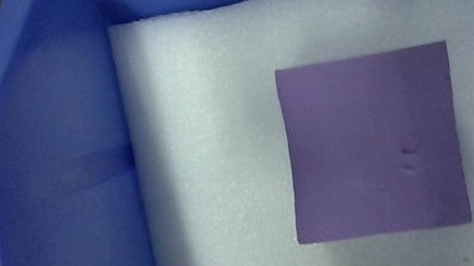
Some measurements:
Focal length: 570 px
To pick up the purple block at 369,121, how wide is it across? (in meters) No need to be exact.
0.05
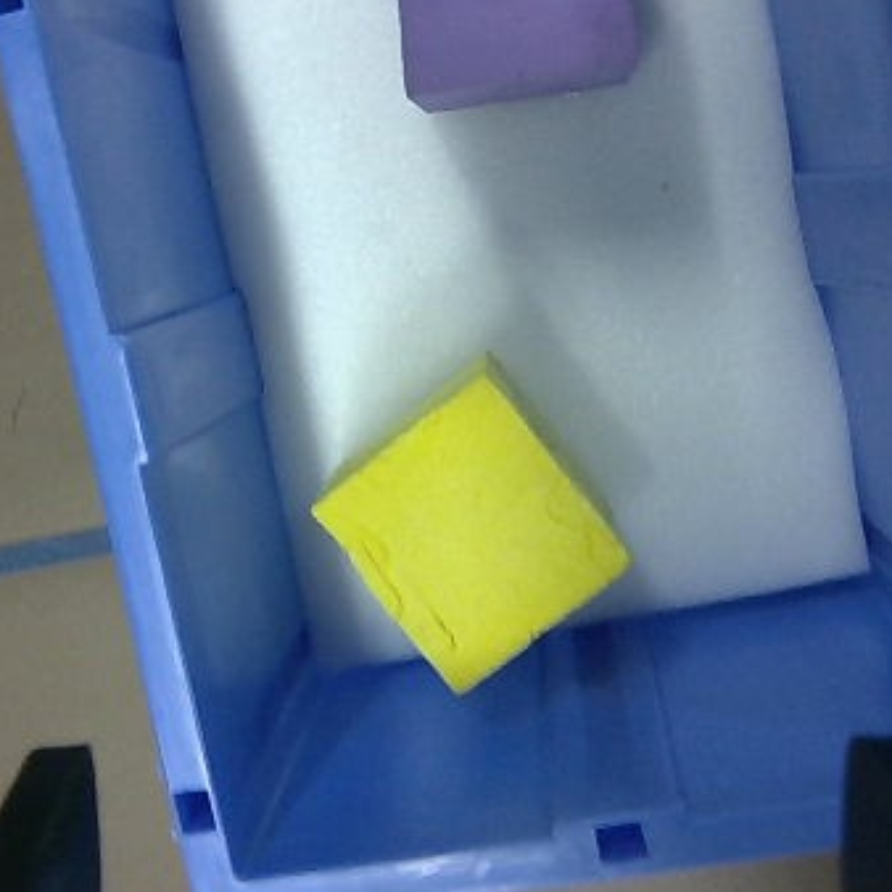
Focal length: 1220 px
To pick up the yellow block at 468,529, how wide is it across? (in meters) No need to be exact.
0.06
